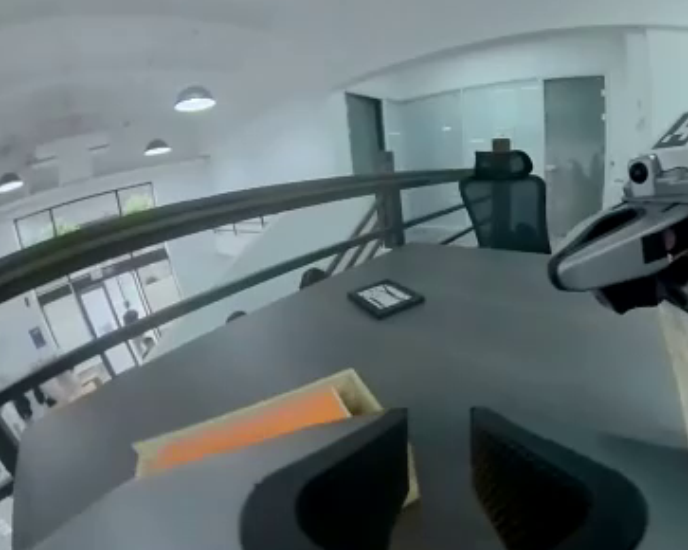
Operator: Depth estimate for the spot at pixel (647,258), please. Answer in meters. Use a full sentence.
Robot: Seen from the camera, the spot at pixel (647,258) lies at a depth of 0.11 m.
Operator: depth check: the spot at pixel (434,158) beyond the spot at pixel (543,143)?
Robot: yes
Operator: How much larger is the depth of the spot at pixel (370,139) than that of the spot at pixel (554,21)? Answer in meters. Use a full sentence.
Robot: Behind the spot at pixel (554,21), at a greater camera distance, sits the spot at pixel (370,139), by 2.96 m.
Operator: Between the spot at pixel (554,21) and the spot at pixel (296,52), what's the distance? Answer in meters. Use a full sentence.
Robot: From the spot at pixel (554,21) to the spot at pixel (296,52) it is 3.04 m.
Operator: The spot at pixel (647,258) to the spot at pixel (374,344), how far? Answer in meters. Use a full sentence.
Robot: From the spot at pixel (647,258) to the spot at pixel (374,344) it is 0.41 m.
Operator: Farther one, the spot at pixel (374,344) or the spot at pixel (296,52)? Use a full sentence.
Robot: Between the spot at pixel (374,344) and the spot at pixel (296,52), the one lying at greater depth is the spot at pixel (296,52).
